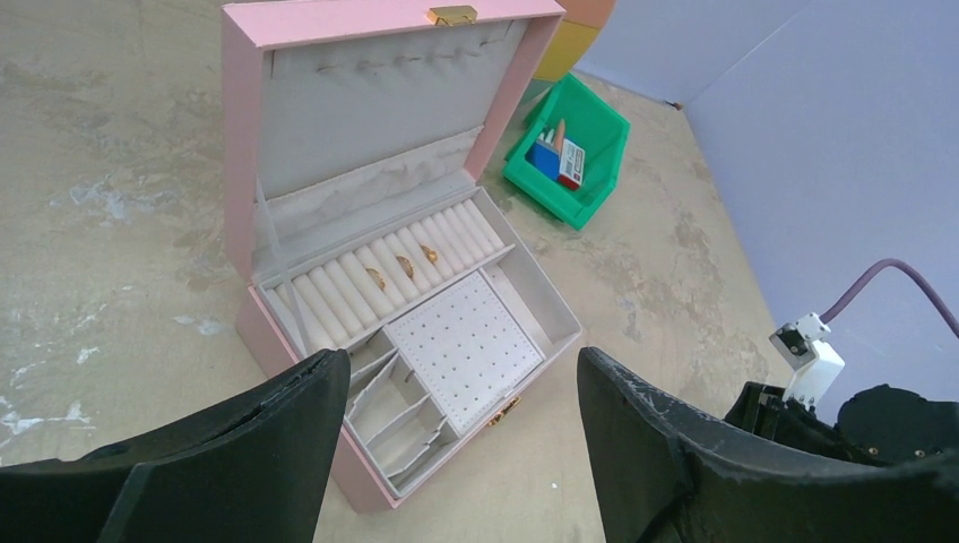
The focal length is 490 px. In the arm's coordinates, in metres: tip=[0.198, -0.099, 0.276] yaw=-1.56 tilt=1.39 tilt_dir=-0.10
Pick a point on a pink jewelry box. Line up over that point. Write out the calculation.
Pink jewelry box: pixel (371, 95)
Where the gripper would land: (288, 473)
Offset right in the image ≈ -0.025 m (as if seen from straight overhead; perspective puts the point's pixel right of the landing spot)
Offset up in the image ≈ 0.182 m
Image right, in the arm's axes = (cos(yaw), sin(yaw)) = (cos(-1.56), sin(-1.56)) = (0.011, -1.000)
Image up, in the arm's axes = (-sin(yaw), cos(yaw)) = (1.000, 0.011)
Move = offset right × image right + offset up × image up = -0.025 × (0.011, -1.000) + 0.182 × (1.000, 0.011) = (0.182, 0.027) m
Goal = tip + move = (0.198, -0.099) + (0.182, 0.027) = (0.380, -0.072) m
Distance to move = √(0.182² + 0.027²) = 0.184 m
Lined up already (within 0.02 m)? 0.184 ≥ 0.02, so no
